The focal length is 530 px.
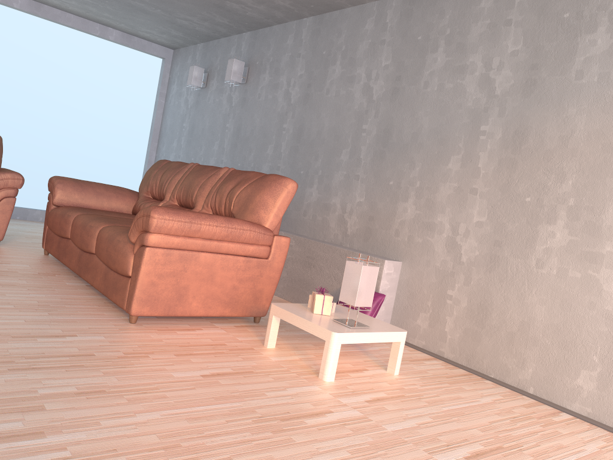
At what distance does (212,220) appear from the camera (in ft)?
9.70

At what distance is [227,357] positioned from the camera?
2.61 m

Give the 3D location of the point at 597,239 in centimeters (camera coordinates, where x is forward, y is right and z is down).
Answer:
(272, 149, 5)

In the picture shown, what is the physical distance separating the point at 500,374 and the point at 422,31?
93.5 inches

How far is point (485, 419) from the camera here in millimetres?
2413

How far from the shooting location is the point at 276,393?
7.38ft

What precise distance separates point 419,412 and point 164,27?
5254 millimetres

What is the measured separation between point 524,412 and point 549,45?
2.02 metres

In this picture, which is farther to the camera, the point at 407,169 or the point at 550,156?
the point at 407,169

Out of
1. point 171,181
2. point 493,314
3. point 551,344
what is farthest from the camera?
point 171,181

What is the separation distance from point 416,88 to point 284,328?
6.26 ft

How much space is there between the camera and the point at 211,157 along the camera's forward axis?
5922mm

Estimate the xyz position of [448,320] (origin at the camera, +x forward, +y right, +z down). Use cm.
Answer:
(335, 89, 57)

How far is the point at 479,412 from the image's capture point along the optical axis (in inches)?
98.0

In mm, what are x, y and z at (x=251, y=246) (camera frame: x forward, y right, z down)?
(3166, -327, 98)

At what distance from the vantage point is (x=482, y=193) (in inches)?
128

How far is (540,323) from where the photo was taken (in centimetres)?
290

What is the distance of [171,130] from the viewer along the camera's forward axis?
6805 millimetres

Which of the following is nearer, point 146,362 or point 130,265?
point 146,362

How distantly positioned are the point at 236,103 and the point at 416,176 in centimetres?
266

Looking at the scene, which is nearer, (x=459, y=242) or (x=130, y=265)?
(x=130, y=265)

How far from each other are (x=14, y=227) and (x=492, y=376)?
4845mm

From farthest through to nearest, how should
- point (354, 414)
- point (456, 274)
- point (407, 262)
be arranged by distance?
point (407, 262), point (456, 274), point (354, 414)
